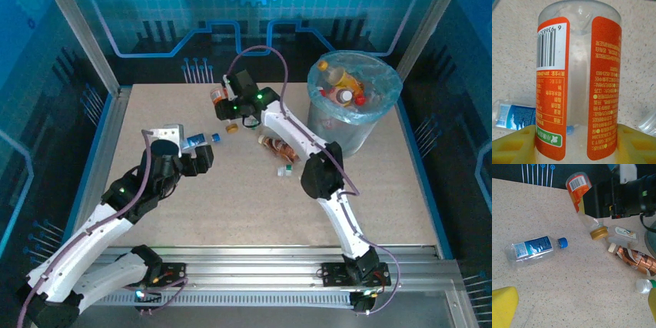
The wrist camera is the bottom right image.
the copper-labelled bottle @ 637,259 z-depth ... 40 cm
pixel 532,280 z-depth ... 35 cm
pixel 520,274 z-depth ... 35 cm
